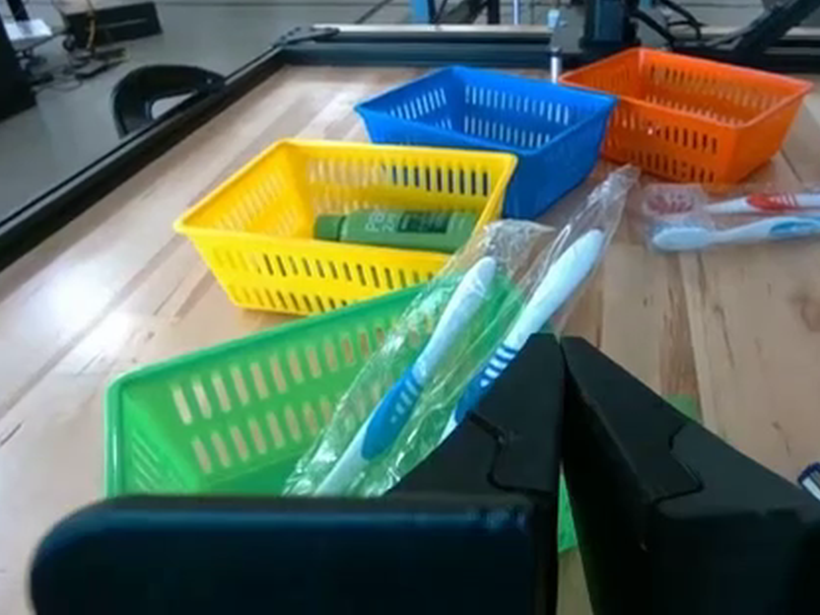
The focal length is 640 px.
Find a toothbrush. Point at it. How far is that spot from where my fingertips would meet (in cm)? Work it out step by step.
Where the fingertips would meet: pixel (558, 377), depth: about 11.0 cm
Toothbrush: pixel (570, 269), depth: about 24.0 cm
Forward = object depth - fingertip depth = 24.0 - 11.0 = 13.0 cm
Right of the fingertips: about 1.7 cm
Down from the fingertips: about -1.8 cm
Distance = sqrt(forward^2 + right^2 + down^2) = sqrt(13.0^2 + 1.7^2 + (-1.8)^2) = 13.2 cm
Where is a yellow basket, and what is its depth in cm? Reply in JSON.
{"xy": [282, 271], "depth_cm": 31.3}
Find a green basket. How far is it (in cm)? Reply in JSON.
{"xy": [215, 414], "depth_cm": 23.6}
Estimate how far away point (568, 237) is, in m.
0.258
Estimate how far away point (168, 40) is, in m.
3.285
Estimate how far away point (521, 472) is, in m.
0.062
